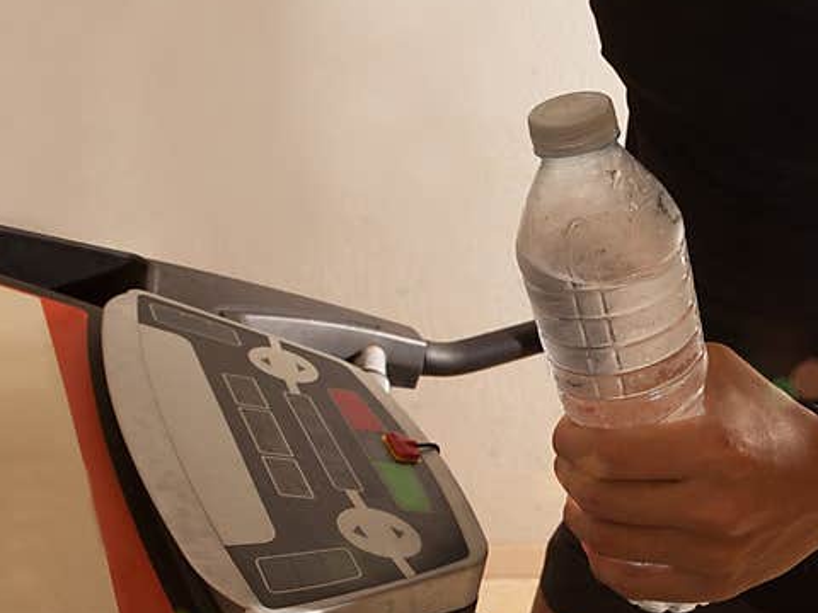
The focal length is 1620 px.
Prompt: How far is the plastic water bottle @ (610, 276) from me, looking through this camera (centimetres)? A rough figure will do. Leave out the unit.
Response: 70

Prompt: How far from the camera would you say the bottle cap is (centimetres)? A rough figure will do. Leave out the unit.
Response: 63

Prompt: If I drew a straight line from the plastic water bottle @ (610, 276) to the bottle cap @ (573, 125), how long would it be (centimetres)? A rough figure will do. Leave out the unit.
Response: 8

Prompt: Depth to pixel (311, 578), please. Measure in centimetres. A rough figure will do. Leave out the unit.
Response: 71

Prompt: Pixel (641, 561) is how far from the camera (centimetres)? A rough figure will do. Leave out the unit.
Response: 72

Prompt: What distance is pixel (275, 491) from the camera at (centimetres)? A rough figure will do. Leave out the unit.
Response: 75

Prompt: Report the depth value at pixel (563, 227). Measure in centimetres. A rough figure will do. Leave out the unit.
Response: 69

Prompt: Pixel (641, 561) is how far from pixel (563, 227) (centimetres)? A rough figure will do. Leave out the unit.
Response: 15

